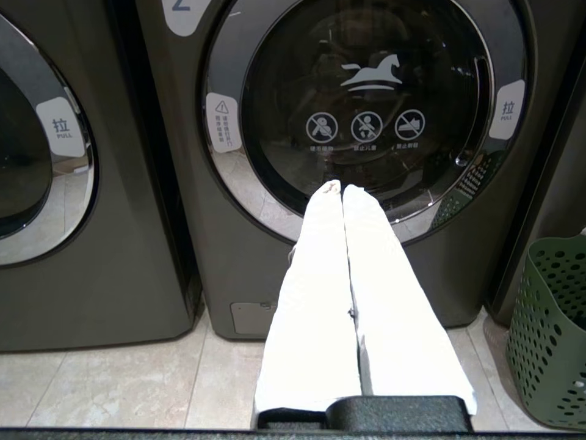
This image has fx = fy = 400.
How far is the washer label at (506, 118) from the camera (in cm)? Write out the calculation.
True size ≈ 9.4 cm
Edges: (502, 139), (514, 82)
Size in the image = √((514 − 502)² + (139 − 82)²) = 58 px
Distance from the camera = focal length × true size ÷ size in the image = 400 × 9.4 ÷ 58 = 64.8 cm
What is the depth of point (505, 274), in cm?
93.3
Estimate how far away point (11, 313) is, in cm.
88.1
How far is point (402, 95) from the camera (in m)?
0.646
